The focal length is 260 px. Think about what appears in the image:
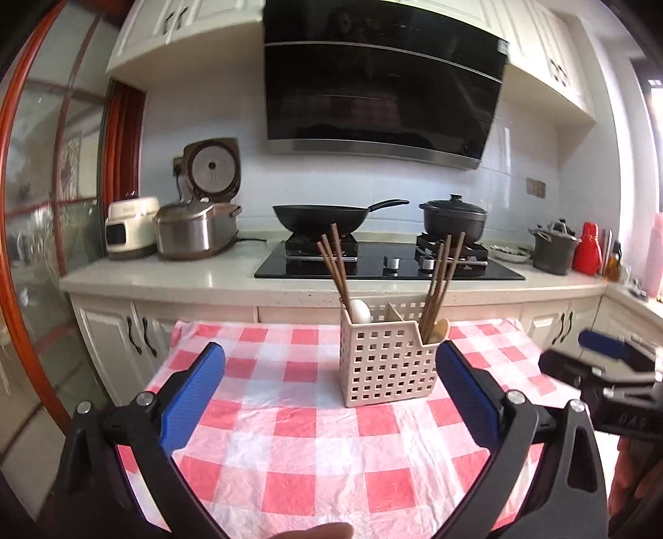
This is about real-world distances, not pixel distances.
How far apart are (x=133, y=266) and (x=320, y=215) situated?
0.656 m

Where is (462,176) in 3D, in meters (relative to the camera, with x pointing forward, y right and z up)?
(1.050, 0.635, 0.463)

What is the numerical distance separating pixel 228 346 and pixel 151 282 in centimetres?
29.1

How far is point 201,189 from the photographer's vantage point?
3.126 ft

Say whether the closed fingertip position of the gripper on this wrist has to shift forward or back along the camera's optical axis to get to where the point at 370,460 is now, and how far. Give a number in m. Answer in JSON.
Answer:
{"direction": "forward", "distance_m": 0.120}

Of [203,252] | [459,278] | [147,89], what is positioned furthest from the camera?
[147,89]

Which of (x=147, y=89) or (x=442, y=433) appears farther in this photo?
(x=147, y=89)

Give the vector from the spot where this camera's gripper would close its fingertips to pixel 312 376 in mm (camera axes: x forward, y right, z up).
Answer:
(283, -31, -143)

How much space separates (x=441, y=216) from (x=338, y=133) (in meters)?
0.489

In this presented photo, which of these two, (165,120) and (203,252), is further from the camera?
(165,120)

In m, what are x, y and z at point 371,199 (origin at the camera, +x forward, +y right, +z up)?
(1.076, 0.181, 0.319)

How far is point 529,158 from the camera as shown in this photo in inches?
39.61

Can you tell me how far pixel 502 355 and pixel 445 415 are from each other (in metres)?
0.240

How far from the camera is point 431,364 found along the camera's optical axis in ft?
1.088

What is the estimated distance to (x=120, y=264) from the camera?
70.1 centimetres

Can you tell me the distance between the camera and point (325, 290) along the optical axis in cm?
54.2

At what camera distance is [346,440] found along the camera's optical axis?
283mm

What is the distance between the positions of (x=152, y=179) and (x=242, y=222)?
22.25 inches

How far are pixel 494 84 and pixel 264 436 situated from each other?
126.4 centimetres

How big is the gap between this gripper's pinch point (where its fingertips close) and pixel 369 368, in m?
0.221

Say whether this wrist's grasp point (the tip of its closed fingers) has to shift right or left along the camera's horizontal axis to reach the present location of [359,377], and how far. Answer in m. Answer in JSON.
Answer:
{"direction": "right", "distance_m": 0.039}

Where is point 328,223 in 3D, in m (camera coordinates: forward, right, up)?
(0.714, -0.006, 0.140)

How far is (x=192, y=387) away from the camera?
0.266 ft

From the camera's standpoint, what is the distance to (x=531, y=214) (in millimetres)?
1107

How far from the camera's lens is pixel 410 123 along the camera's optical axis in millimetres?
830

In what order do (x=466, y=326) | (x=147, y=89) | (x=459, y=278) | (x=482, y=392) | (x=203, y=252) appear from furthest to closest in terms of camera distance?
(x=147, y=89) > (x=203, y=252) > (x=459, y=278) > (x=466, y=326) > (x=482, y=392)

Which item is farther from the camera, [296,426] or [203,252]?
[203,252]
